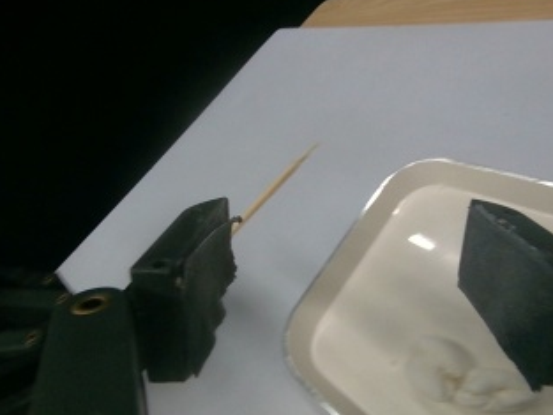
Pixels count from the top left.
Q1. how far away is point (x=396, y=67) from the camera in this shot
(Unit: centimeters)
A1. Approximately 32.9 cm.

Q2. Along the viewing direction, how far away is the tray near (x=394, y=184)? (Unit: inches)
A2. It's 9.3 in away.

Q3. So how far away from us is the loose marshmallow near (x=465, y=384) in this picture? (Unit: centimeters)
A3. I'd estimate 16.6 cm.

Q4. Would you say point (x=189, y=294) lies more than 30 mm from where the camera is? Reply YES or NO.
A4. YES

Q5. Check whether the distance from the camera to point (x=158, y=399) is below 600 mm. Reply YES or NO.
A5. YES

